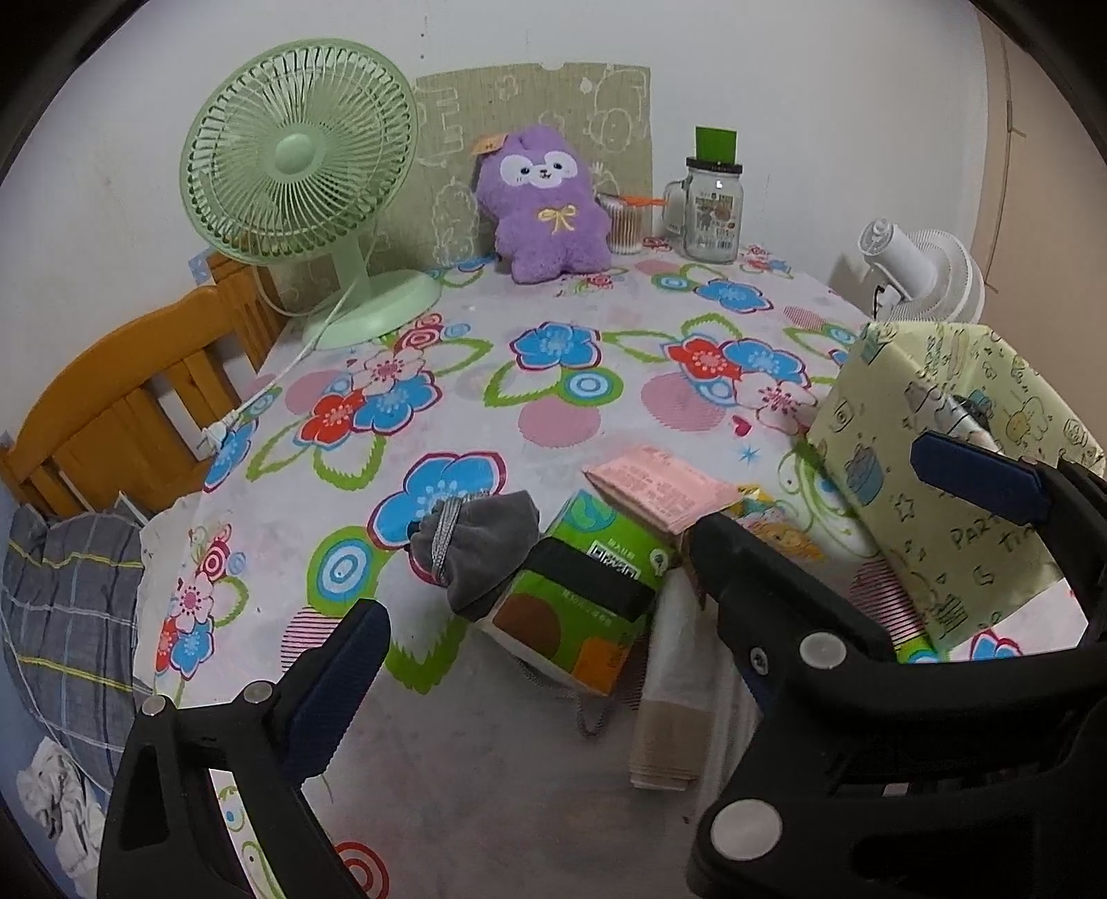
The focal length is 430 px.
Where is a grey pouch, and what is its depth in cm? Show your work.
Position in the image: (470, 544)
Endpoints: (434, 579), (533, 503)
Span in the image = √((533 − 434)² + (579 − 503)²) = 125 px
Physical span ≈ 5.6 cm
Depth = focal length × physical span / span in the image = 430 × 5.6 / 125 = 19.3 cm
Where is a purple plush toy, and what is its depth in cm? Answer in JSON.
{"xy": [536, 189], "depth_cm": 39.6}
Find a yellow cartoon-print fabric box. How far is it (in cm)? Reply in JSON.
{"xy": [893, 407], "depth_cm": 15.9}
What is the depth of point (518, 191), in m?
0.398
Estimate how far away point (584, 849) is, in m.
0.119
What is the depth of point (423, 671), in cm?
17.4
